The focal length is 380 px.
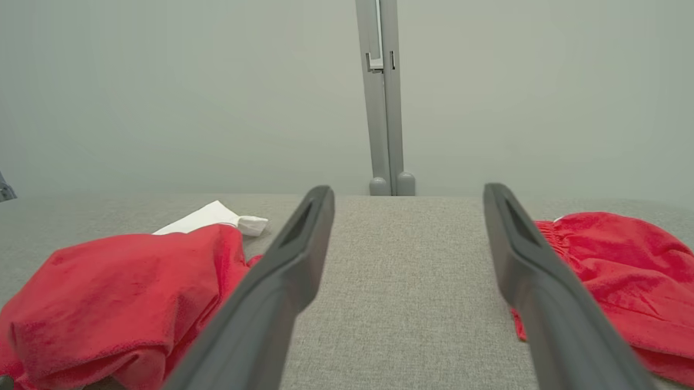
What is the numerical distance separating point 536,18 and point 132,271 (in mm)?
684

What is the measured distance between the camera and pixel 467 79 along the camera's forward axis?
682mm

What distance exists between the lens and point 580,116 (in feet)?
2.206

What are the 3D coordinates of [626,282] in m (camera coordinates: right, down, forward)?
(0.200, 0.064, 0.251)

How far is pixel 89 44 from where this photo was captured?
2.582 ft

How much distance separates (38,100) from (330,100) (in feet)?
2.161

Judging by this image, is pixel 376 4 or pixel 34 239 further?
pixel 376 4

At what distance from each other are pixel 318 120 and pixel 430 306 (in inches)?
21.20

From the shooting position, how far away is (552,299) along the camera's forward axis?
68 mm

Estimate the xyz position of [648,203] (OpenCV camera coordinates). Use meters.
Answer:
(0.380, 0.013, 0.432)

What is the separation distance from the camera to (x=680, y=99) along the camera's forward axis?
2.030 ft

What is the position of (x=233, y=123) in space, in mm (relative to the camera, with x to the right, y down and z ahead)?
(-234, -151, 811)

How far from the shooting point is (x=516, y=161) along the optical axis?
74.3 cm

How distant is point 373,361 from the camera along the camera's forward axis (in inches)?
10.69

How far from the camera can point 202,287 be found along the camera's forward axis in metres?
0.281

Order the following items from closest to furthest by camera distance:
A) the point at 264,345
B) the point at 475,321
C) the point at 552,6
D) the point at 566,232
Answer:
the point at 264,345, the point at 475,321, the point at 566,232, the point at 552,6

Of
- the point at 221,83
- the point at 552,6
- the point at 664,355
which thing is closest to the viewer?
the point at 664,355

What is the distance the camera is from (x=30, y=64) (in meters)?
0.836

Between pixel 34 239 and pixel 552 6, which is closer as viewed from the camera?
pixel 34 239

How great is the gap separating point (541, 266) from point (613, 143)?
79.2cm

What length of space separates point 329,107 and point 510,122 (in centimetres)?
36.2

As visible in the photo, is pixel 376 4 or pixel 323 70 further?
pixel 323 70

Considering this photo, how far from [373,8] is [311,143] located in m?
0.295
